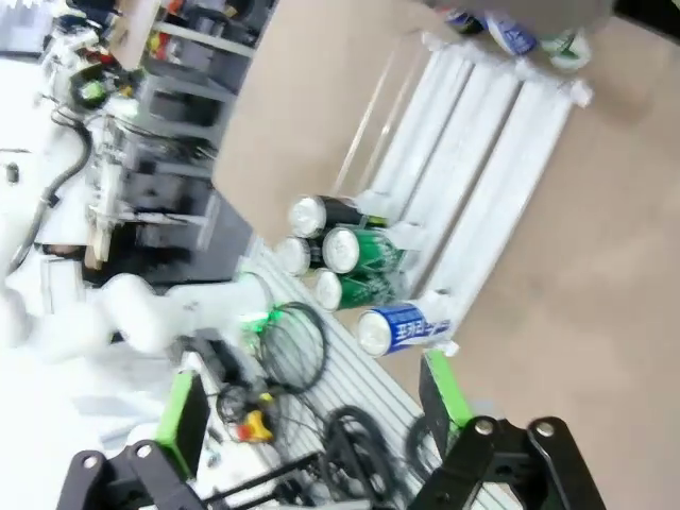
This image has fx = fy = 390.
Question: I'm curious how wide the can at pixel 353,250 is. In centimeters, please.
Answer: 5.0 centimeters

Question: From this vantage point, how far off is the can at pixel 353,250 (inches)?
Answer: 16.9 inches

